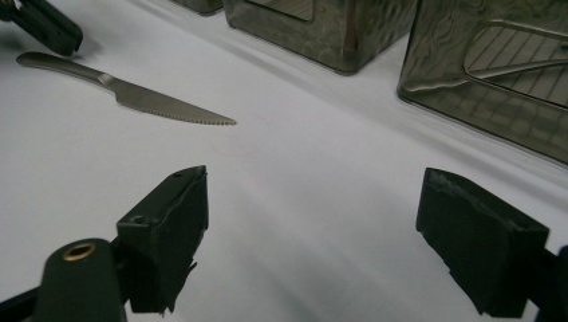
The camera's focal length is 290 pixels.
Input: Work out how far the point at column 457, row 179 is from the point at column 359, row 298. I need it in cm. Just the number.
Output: 6.2
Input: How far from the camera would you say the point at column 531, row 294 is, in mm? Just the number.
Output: 65
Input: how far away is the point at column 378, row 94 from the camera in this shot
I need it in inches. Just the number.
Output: 7.9
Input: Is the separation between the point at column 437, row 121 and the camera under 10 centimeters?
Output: no
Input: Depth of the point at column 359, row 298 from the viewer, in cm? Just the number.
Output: 11.6
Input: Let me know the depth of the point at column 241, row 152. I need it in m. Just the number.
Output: 0.175
